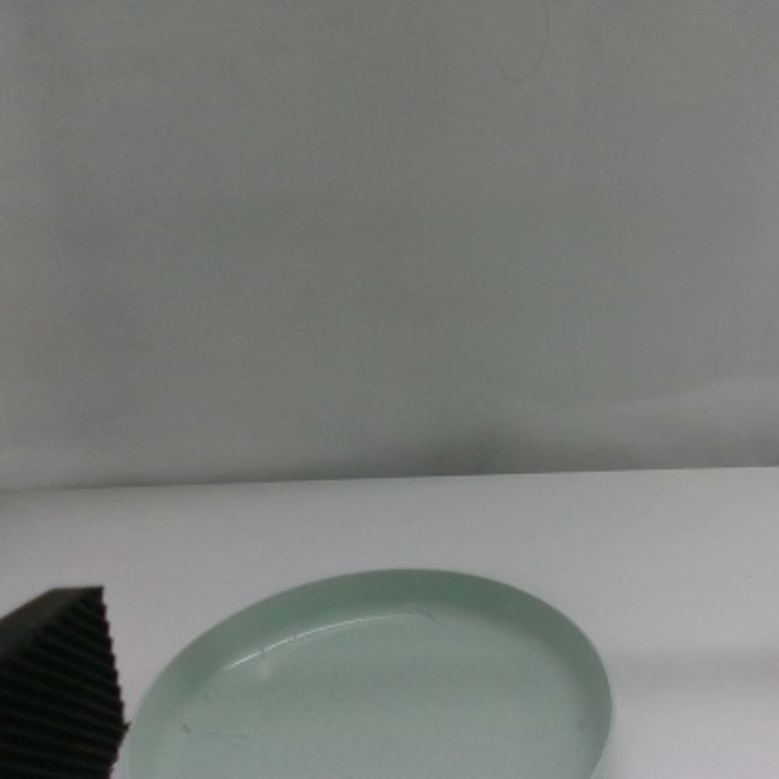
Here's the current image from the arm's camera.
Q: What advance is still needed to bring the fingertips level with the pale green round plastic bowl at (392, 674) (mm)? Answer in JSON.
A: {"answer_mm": 256}
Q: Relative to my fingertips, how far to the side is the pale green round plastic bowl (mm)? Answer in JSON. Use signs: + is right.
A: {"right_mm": -49}
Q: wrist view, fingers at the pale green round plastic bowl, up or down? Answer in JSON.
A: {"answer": "down"}
